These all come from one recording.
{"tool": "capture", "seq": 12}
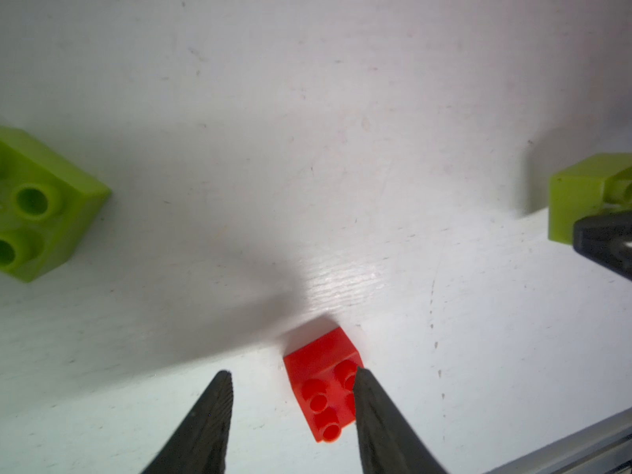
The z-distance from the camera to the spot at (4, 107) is 8 cm.
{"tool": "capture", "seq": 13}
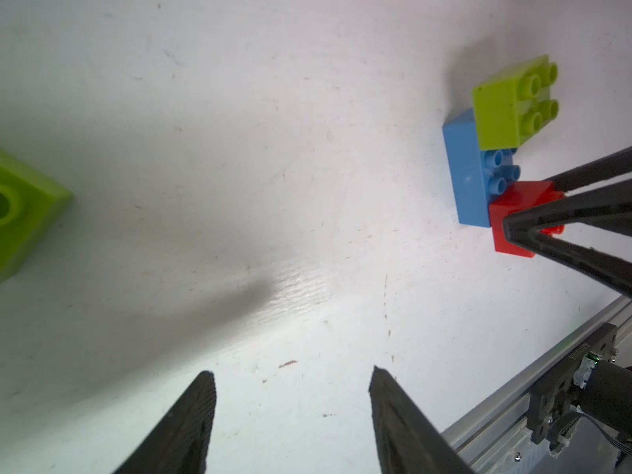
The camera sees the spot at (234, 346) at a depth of 12 cm.
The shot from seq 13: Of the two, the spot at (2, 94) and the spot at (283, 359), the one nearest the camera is the spot at (2, 94).
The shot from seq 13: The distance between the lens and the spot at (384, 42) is 13 cm.
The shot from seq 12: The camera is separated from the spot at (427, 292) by 14 cm.
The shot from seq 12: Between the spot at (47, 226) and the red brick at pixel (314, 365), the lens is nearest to the spot at (47, 226).
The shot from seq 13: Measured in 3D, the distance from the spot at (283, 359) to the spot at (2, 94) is 14 cm.
